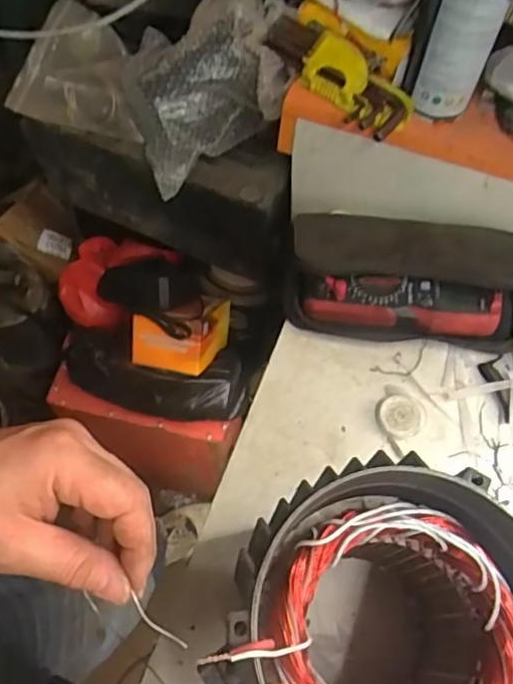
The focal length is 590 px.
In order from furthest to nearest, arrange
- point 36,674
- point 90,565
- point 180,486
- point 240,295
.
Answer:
point 180,486, point 240,295, point 36,674, point 90,565

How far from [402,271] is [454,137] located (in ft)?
0.470

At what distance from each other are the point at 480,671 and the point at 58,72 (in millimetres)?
735

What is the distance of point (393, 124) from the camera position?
0.566 meters

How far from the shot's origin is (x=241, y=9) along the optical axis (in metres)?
0.590

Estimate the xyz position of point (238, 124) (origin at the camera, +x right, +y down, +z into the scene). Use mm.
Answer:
(-20, -242, 664)

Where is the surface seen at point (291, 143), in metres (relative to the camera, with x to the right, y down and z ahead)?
(0.037, -0.207, 0.621)

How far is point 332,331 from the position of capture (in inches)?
22.82

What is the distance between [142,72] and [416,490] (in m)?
0.519

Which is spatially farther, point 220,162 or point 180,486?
point 180,486

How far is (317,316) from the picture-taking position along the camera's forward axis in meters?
0.572

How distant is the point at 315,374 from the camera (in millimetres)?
574

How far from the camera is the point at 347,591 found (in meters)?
0.476

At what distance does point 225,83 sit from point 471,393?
0.397 meters

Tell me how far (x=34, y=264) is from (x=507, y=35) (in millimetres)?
842

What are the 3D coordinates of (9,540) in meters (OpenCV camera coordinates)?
(-0.109, 0.088, 0.256)

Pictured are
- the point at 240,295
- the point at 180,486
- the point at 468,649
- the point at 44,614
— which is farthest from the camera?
the point at 180,486

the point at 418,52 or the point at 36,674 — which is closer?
the point at 36,674

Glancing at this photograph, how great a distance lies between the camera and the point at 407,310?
555mm

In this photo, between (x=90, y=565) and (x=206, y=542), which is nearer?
(x=90, y=565)

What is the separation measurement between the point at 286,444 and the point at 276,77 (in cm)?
36.2

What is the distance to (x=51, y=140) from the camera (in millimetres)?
767

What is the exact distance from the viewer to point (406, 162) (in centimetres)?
58.0
